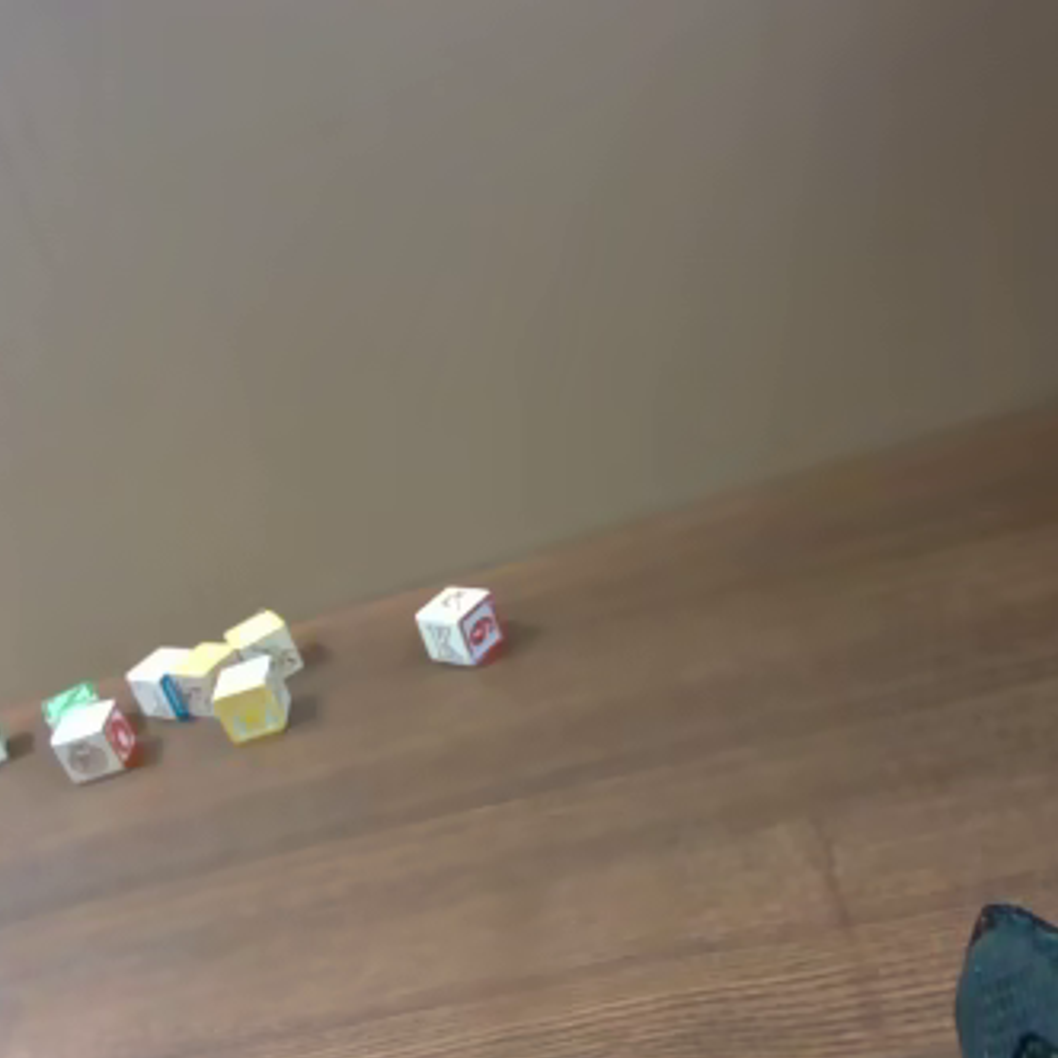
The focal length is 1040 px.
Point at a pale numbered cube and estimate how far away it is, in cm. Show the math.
Position in the image: (91, 739)
Opposite edges: (55, 754), (128, 729)
Apparent size = √((128 - 55)² + (754 - 729)²) = 77 px
Physical size ≈ 3.9 cm
Distance = focal length × physical size / apparent size = 1040 × 3.9 / 77 = 52.7 cm
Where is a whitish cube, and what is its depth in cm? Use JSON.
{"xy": [260, 637], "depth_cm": 58.1}
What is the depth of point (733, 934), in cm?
33.0
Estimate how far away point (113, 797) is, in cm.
53.2
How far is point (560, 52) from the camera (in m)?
0.530
